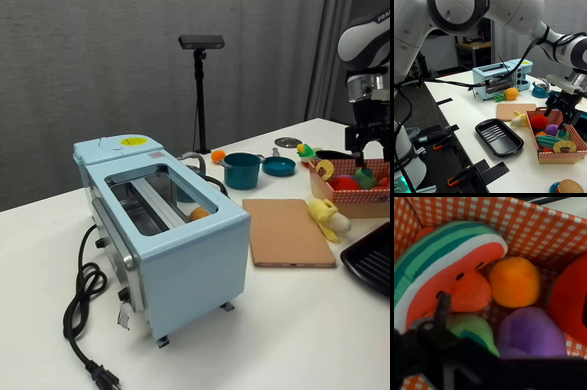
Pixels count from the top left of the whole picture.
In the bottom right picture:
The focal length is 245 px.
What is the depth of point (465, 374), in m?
0.085
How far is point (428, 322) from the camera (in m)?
0.117
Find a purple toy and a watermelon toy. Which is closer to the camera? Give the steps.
Purple toy: at (531, 333), depth ≈ 21.4 cm
Watermelon toy: at (407, 273), depth ≈ 17.9 cm
Depths: 17.9 < 21.4
Answer: watermelon toy
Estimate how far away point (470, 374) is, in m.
0.083
